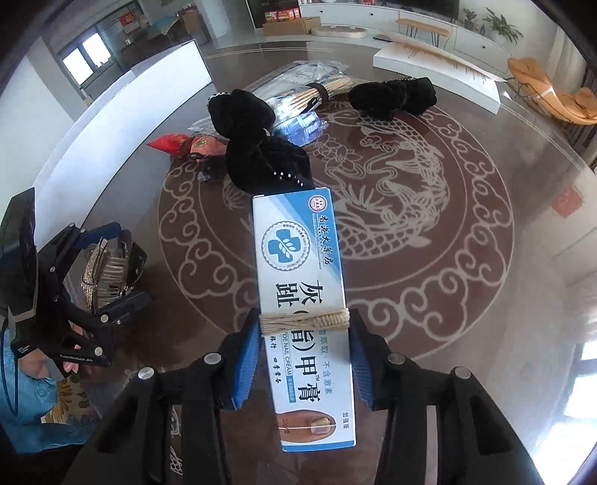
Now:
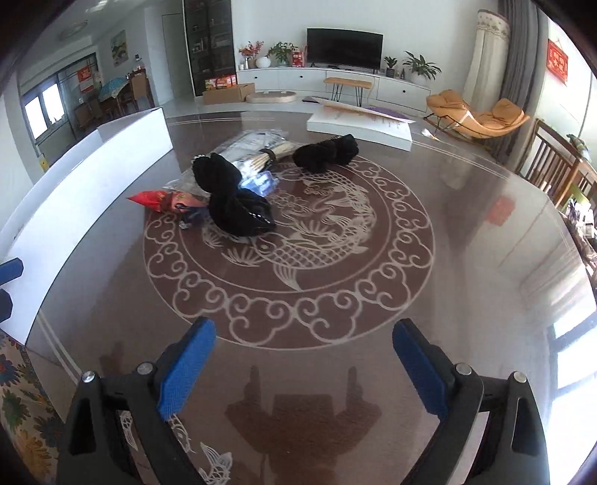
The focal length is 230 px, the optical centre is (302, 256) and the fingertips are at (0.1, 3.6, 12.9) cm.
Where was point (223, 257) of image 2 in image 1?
[241, 224]
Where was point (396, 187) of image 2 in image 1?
[479, 159]
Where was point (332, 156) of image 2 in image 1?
[401, 102]
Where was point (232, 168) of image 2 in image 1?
[262, 107]
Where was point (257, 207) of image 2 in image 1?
[288, 162]
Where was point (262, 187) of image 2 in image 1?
[308, 129]
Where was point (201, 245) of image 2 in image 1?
[219, 204]
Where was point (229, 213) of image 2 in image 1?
[248, 167]
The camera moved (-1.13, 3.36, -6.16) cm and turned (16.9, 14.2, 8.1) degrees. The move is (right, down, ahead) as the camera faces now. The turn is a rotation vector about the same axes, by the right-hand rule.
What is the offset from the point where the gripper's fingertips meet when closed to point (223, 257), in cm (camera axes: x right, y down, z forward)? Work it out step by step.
In image 1: (241, 224)
Lens distortion: small
Corrected for the turn = (241, 224) rotated by (-16.9, -14.2, -8.1) degrees = (174, 307)
Disparity in y = 307 − 257 = 50 px
Pixels from centre = 307 − 256 = 51 px
Depth = (focal length × move down − pixels from centre × move ahead) ÷ disparity = (230 × 3.36 − 51 × (-6.16)) ÷ 50 = (772.8 − (-314.16)) ÷ 50 = 1086.96 ÷ 50 = 21.7 cm
Right of the camera ≈ -7.8 cm
Down from the camera ≈ 0.1 cm
From the fingertips = (right, down, depth) − fingertips = (-7.8, 0.1, 21.7) − (0.1, 3.6, 12.9) = (-7.9, -3.5, 8.8) cm
Between the fingers? no
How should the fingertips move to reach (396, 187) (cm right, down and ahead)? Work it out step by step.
In image 1: (479, 159)
Lens distortion: too large to triangulate
Depth by eye ≈ 29.4 cm
Right of the camera ≈ 13.2 cm
Down from the camera ≈ -9.6 cm
From the fingertips = (right, down, depth) − fingertips = (13.2, -9.6, 29.4) − (0.1, 3.6, 12.9) = (13.1, -13.2, 16.5) cm
Between the fingers? no
